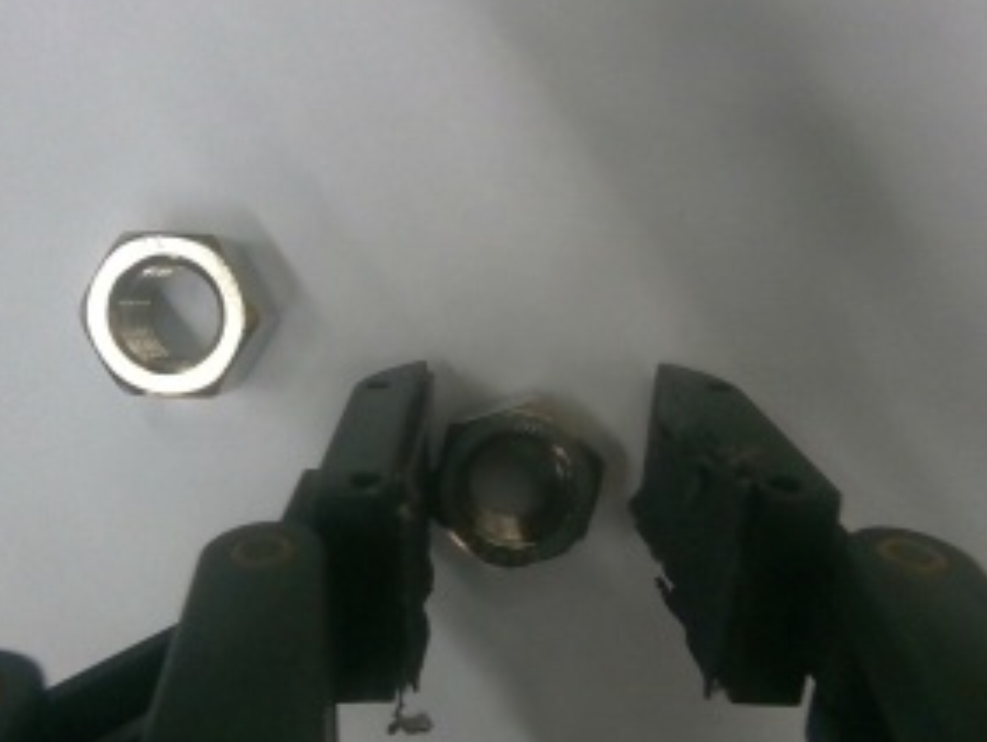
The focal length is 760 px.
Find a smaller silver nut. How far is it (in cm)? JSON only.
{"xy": [169, 358], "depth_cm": 10.6}
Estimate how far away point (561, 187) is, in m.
0.108
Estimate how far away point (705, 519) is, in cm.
7.7
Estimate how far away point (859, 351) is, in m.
0.111
